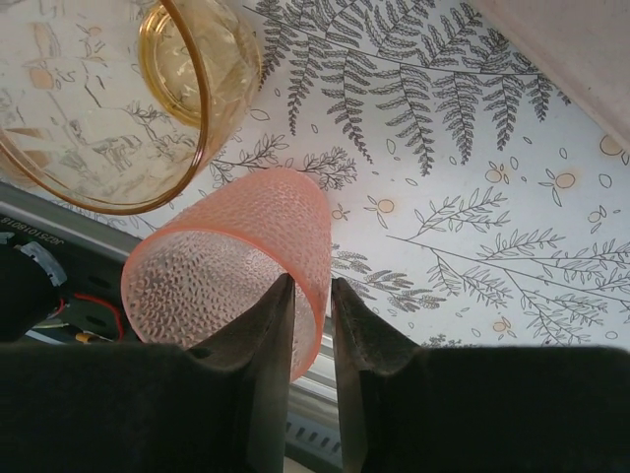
the surface at column 120, row 266 range from camera:
266 millimeters
camera range to the surface at column 165, row 221:
246 millimeters
est. distance the surface at column 7, row 205 to the surface at column 611, row 208:
369 millimeters
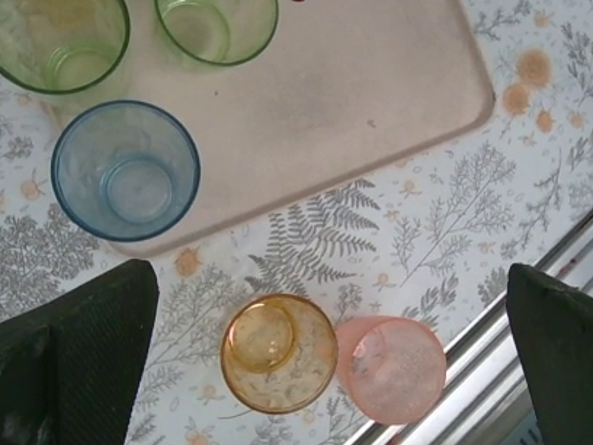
the surface at column 47, row 274 range from camera:
456 millimeters
camera range to the surface at column 55, row 210:
459 millimeters
est. distance the surface at column 329, row 431 to the surface at column 47, row 274:
268 millimeters
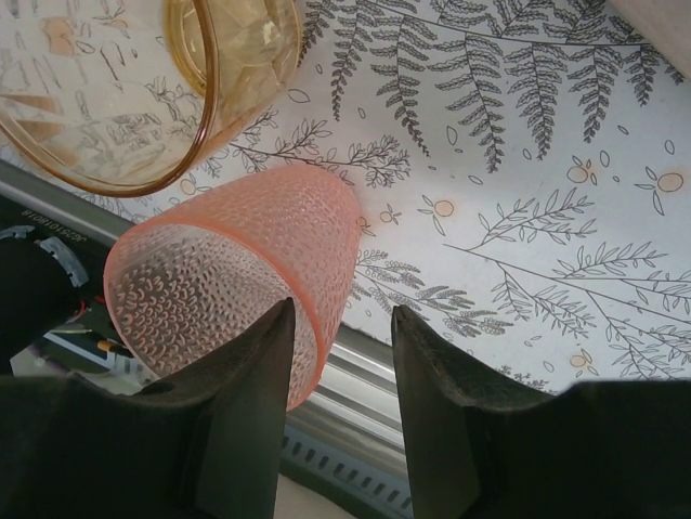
the surface at column 634, row 428 range from camera:
32 millimeters
camera range to the surface at column 561, row 157:
173 millimeters
est. distance the surface at column 239, row 138 to the surface at column 561, row 157:
146 millimeters
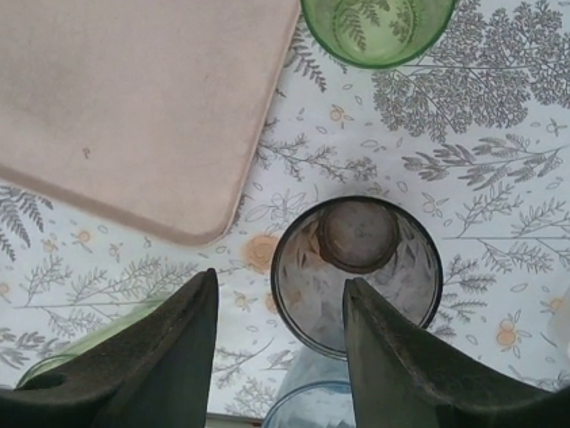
the surface at column 566, row 79 range from camera:
358 millimeters
camera range to the surface at column 535, row 64:
360 millimeters
est. distance the surface at column 566, row 79 to the surface at column 243, row 401:
338 millimeters
